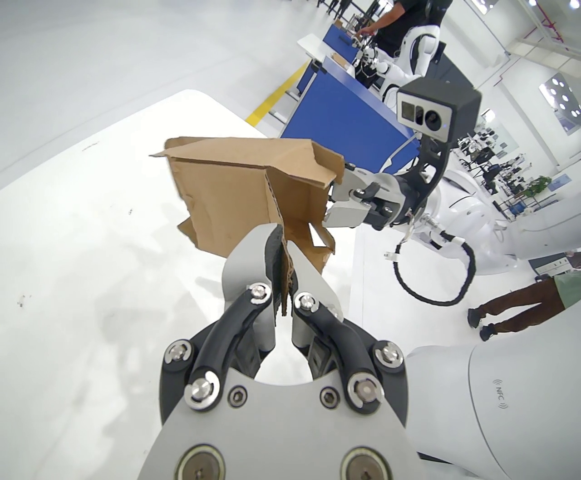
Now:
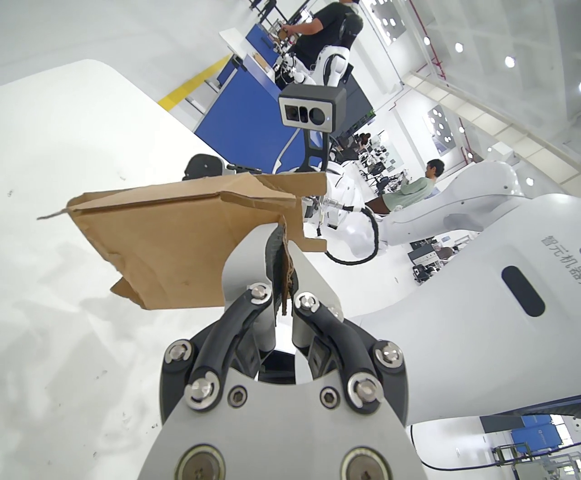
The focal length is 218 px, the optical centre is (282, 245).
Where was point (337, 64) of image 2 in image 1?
[425, 45]
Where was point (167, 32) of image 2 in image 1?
[250, 53]
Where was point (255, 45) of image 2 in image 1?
[333, 45]
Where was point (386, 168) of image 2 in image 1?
[495, 154]
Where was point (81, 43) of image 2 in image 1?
[181, 78]
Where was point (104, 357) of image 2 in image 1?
hidden
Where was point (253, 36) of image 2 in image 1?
[330, 37]
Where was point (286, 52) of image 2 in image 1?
[366, 45]
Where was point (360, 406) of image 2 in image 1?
on the gripper
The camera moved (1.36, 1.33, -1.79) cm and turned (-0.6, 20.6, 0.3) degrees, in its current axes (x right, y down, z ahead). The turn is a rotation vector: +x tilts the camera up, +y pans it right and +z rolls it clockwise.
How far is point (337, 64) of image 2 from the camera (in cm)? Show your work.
In image 1: (425, 45)
Lens distortion: too large to triangulate
Depth ≈ 184.3 cm
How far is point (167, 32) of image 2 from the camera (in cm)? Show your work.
In image 1: (250, 53)
Lens distortion: too large to triangulate
Depth ≈ 228.1 cm
